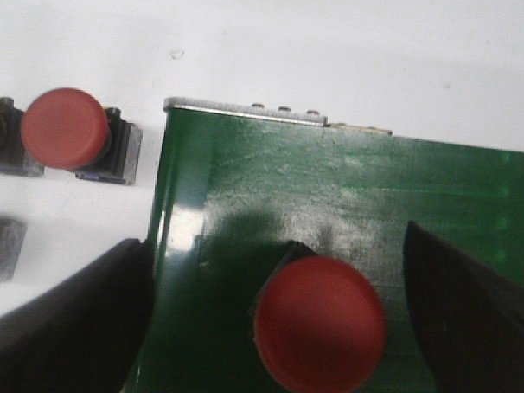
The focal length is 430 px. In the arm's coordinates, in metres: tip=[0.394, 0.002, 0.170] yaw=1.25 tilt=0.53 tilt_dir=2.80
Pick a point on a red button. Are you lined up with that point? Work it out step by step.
Red button: pixel (64, 125)
Where the gripper would land: (275, 288)
Error right in the picture ≈ -0.097 m
Error up in the picture ≈ 0.063 m
Picture right, in the arm's axes = (cos(yaw), sin(yaw)) = (cos(1.25), sin(1.25)) = (0.315, 0.949)
Picture up, in the arm's axes = (-sin(yaw), cos(yaw)) = (-0.949, 0.315)
Move = error right × picture right + error up × picture up = -0.097 × (0.315, 0.949) + 0.063 × (-0.949, 0.315) = (-0.090, -0.072) m
Goal = tip + move = (0.394, 0.002) + (-0.090, -0.072) = (0.304, -0.070) m
Distance to move = √((-0.090)² + (-0.072)²) = 0.115 m
Lined up (within 0.02 m)? 0.115 ≥ 0.02, so no
